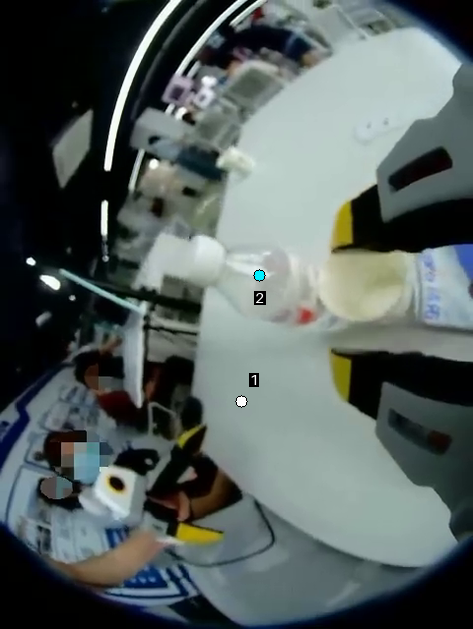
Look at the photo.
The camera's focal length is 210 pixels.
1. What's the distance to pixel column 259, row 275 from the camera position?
Looks like 137 mm.
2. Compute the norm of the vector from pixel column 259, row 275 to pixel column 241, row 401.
That's roughly 266 mm.
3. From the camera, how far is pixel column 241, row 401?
It's roughly 329 mm from the lens.
